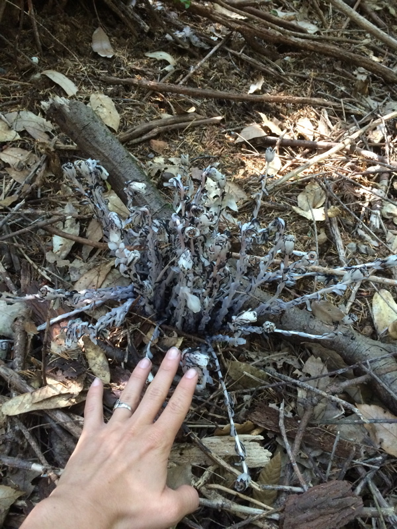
1. What gripper opening do I need for the curled dry leaf at (268, 479), in m?
I'd estimate 0.023m.
2. Please tell me how long the small stick at (289, 448) is. In m, please.
I'd put the small stick at (289, 448) at 0.098m.
3. how long is the fallen branch at (218, 94)
In m, please.
It measures roughly 0.403m.
